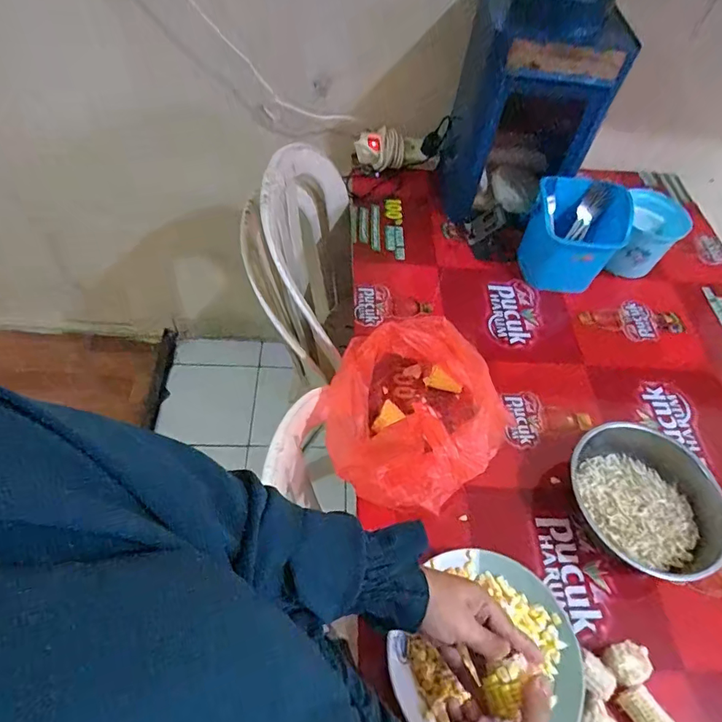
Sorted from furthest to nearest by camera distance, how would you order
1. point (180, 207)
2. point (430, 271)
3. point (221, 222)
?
point (180, 207)
point (221, 222)
point (430, 271)

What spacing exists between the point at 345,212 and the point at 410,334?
438mm

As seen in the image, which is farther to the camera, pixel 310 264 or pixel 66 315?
pixel 66 315

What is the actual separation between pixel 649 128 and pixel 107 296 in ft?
5.426

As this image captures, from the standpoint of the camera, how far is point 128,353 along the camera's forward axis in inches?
61.23

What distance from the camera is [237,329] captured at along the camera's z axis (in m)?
1.624

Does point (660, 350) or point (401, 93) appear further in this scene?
point (401, 93)

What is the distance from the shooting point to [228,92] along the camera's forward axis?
977 mm

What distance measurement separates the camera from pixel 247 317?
5.194 feet

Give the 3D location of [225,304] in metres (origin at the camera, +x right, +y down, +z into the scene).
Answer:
(-0.439, -0.182, 1.536)

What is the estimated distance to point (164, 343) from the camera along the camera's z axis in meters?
1.617

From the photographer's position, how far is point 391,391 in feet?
2.415

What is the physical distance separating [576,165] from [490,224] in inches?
7.31

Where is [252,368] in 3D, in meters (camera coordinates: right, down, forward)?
(-0.367, 0.024, 1.606)

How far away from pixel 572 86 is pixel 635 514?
68.2cm

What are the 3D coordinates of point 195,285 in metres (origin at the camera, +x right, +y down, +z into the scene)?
(-0.514, -0.236, 1.474)

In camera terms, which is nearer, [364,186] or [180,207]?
[364,186]

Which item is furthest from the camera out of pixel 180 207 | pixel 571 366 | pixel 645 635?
pixel 180 207

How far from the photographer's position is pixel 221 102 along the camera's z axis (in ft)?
3.306

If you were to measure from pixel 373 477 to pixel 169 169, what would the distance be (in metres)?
1.105

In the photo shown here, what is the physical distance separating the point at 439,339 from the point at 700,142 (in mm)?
1171

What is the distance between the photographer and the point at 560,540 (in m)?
0.625

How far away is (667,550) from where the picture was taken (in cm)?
59.5
